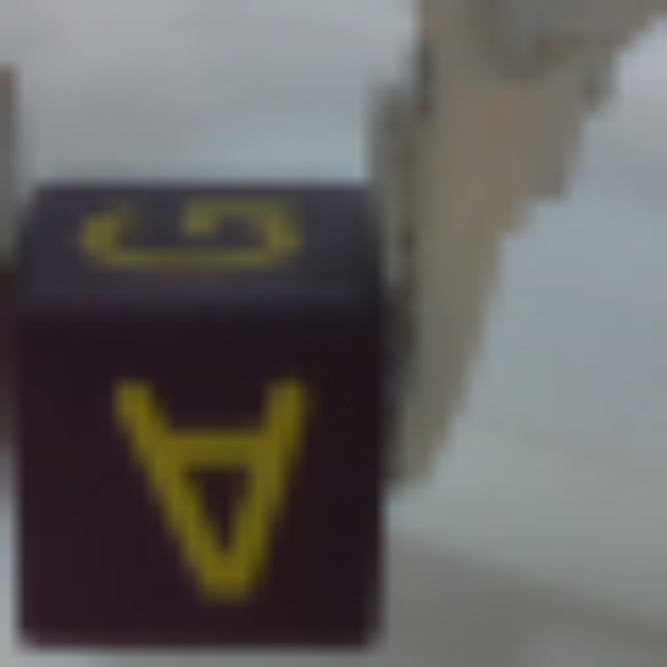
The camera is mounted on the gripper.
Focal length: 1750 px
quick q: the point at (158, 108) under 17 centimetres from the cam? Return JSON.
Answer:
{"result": false}
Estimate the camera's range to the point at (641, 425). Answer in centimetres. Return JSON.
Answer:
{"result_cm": 40.6}
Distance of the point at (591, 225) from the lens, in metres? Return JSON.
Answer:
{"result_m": 0.395}
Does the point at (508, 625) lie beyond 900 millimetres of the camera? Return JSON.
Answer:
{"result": false}
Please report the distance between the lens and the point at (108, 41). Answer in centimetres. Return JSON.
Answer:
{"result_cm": 39.7}
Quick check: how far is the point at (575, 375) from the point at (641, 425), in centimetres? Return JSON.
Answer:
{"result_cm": 1.9}
